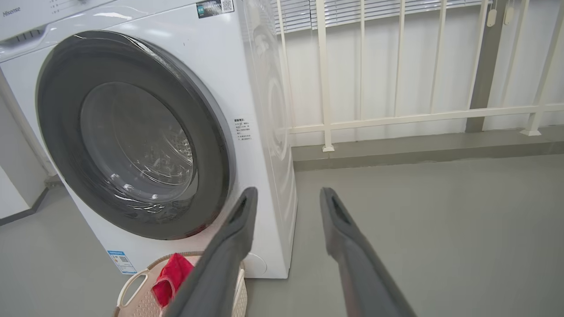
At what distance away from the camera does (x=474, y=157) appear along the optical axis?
1.175 metres

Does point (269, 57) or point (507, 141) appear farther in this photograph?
point (507, 141)

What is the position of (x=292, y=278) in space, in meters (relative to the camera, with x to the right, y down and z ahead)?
(0.039, 0.319, 0.672)

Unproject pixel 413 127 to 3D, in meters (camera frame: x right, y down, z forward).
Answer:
(0.868, -0.318, 1.393)

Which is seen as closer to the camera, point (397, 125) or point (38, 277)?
point (38, 277)

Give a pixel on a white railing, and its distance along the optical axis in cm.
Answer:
(396,119), 128.9 cm

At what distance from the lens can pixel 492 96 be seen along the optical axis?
48.82 inches

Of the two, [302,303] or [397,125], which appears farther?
[397,125]

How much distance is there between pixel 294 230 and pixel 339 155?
0.648 meters

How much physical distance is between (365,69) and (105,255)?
5.350 ft

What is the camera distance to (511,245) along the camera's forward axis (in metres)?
0.643

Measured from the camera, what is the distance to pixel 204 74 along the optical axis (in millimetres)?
412

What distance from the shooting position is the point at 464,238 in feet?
2.312

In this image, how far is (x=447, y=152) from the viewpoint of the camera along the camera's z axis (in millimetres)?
1187

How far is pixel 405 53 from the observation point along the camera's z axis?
119.8 centimetres

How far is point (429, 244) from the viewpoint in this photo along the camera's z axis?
2.324 ft

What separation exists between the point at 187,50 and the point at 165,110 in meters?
0.153

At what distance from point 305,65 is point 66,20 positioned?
1137 millimetres
